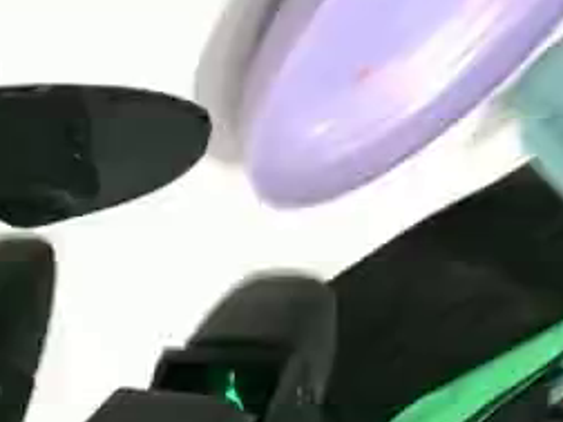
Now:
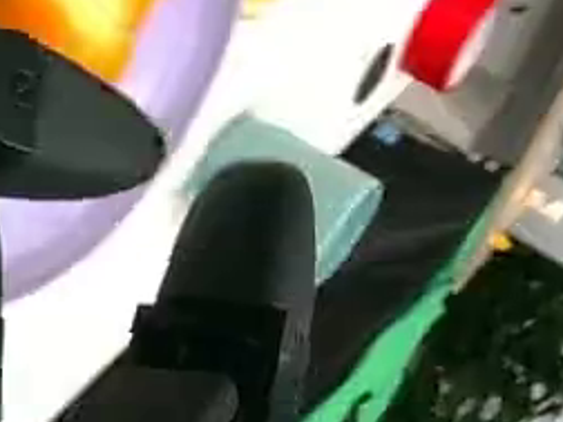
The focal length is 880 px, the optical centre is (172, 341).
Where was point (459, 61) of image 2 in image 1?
out of view
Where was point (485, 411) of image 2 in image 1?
out of view
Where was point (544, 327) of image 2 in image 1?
out of view
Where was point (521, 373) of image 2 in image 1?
out of view
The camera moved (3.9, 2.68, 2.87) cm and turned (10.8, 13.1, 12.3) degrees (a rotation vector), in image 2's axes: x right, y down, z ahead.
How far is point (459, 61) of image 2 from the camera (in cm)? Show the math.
In image 1: out of view, so can't triangulate
Depth ~ 76.4 cm
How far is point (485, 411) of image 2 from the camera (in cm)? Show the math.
In image 1: out of view, so can't triangulate
Depth ~ 433.2 cm
